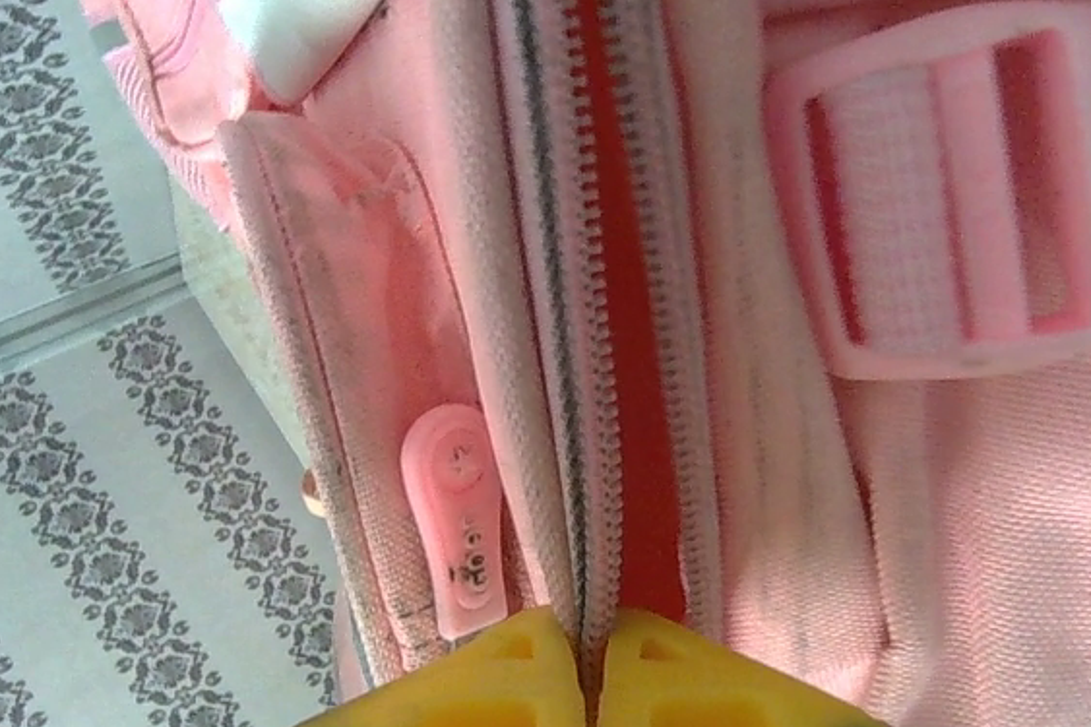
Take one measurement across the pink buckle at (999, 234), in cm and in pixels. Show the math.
True size ≈ 3.9 cm
Endpoints: (972, 6), (1015, 369)
Apparent size = √((1015 - 972)² + (369 - 6)²) = 366 px
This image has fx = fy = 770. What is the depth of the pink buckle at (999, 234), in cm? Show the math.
Depth = focal length · true size / apparent size = 770 · 3.9 / 366 = 8.2 cm
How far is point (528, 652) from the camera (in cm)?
8.0
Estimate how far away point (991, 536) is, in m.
0.100
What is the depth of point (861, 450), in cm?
10.1
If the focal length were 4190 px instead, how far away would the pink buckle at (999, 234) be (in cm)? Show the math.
Depth = focal length · true size / apparent size = 4190 · 3.9 / 366 = 44.6 cm
